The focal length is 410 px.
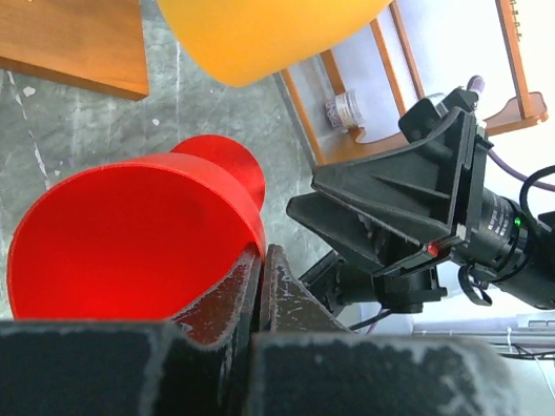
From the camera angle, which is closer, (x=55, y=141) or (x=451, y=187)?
(x=451, y=187)

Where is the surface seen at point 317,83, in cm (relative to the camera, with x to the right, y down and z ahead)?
(6.9, -21.2, 69.7)

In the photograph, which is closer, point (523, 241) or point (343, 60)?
point (523, 241)

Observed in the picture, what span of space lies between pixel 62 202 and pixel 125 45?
24.7 centimetres

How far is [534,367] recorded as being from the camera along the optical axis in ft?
2.49

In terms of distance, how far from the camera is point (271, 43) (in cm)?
16.1

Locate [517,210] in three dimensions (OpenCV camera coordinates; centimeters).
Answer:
(16.3, 0.2, 27.4)

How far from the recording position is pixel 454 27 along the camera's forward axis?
2.322 feet

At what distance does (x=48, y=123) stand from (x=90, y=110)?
0.04 meters

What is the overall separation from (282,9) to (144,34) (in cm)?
28.8

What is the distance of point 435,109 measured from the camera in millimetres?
320

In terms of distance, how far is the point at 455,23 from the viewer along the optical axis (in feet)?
2.31

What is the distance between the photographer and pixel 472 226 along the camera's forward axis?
0.24m

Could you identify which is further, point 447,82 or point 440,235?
point 447,82

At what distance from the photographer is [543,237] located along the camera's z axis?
27.0cm

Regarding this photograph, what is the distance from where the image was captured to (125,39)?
342 mm

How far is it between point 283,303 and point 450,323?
2.748 ft

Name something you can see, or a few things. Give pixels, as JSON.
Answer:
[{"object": "bowl", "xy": [138, 231]}]
